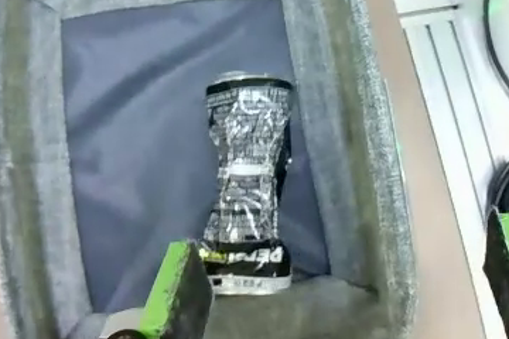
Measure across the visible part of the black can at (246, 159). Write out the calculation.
Real span ≈ 12.8 cm
Edge pixels: (245, 294), (247, 74)
Span in the image = √((247 - 245)² + (294 - 74)²) = 220 px
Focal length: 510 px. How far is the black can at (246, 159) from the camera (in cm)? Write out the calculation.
Distance = focal length · real span / span in the image = 510 · 12.8 / 220 = 29.7 cm
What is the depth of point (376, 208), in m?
0.29
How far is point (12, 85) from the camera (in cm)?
29.4
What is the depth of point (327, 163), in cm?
34.5
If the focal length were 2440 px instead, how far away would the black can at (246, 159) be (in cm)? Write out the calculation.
Distance = focal length · real span / span in the image = 2440 · 12.8 / 220 = 142.0 cm
